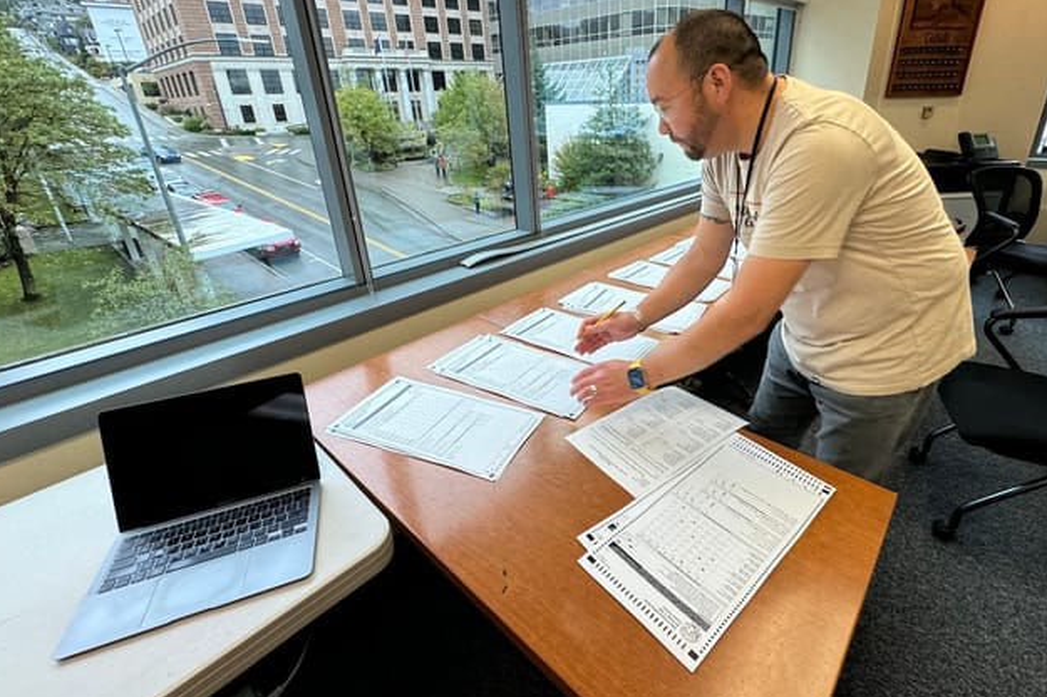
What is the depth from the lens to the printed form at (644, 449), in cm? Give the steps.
Edge pixels: (566, 439), (745, 423)
True size parallel to the image plane ≈ 37.3 cm
Size in the image = √((745 − 566)² + (439 − 423)²) = 180 px
Focal length ≈ 470 px
Depth = focal length × true size ÷ size in the image = 470 × 37.3 ÷ 180 = 97.4 cm
